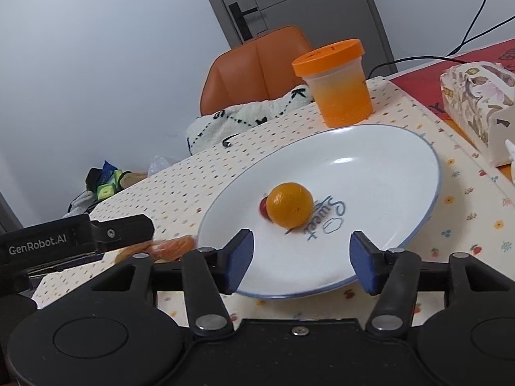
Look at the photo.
(1) Say right or left: which way should the white plate located at x=372, y=177 move to be centred horizontally in this photo?
Solution: Left
(2) For a robot that picked up the white plate located at x=372, y=177, which way would it carry it to reach the fruit located at x=290, y=203, left or right in the frame?
Solution: Left
(3) Relative to the fruit located at x=290, y=203, is the tissue pack located at x=497, y=106 on the left or the right in the image?
Solution: Right
(4) Toward the tissue pack located at x=497, y=106, does the white plate located at x=372, y=177 need to move up or down in the image?
Solution: Up
(5) Quick one: the fruit located at x=290, y=203 wider than 9 cm?
Solution: No
(6) Say whether the tissue pack located at x=497, y=106 appears up or down from the fruit located at x=290, y=203 in the image.
Solution: Up
